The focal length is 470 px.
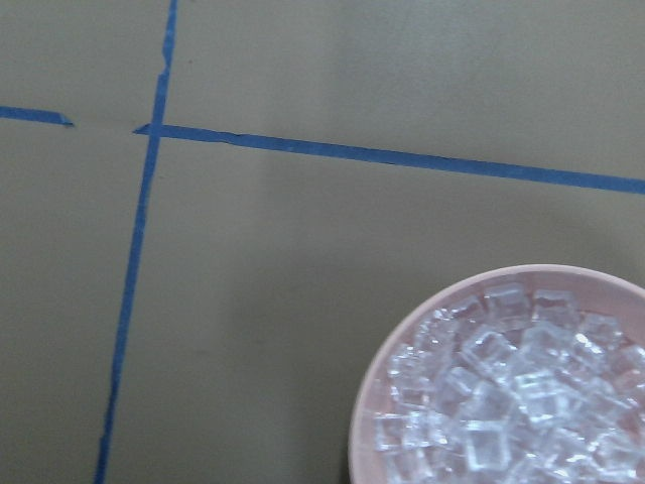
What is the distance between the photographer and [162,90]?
0.38m

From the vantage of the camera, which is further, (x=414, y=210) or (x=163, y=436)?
(x=163, y=436)

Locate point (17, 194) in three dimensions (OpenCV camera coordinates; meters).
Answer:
(-0.260, -0.039, 0.395)

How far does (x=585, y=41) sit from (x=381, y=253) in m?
0.21

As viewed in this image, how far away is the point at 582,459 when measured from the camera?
28.1 cm

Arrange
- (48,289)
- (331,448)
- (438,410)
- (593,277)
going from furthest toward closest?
(48,289) > (331,448) > (438,410) > (593,277)

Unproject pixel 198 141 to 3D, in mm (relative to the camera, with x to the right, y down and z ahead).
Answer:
(-101, -79, 374)

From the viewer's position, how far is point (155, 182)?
37.8 cm

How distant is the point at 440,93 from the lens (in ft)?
1.14

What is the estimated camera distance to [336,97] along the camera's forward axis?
0.36 meters

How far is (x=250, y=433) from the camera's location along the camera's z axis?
1.198 ft

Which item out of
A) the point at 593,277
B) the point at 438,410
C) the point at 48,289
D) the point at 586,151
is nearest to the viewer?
the point at 593,277

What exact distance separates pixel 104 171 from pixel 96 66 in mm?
89

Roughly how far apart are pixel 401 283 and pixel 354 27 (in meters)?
0.20

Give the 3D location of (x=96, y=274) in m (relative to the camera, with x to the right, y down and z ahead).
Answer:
(-0.188, 0.028, 0.385)

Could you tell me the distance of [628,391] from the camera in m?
0.28

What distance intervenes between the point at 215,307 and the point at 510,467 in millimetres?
234

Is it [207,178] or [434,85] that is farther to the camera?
[207,178]

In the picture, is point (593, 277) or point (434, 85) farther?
point (434, 85)

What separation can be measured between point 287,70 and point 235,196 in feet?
0.35

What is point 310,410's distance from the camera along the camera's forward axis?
35.9 centimetres

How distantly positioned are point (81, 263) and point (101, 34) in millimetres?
191

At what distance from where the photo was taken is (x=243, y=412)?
36.6cm
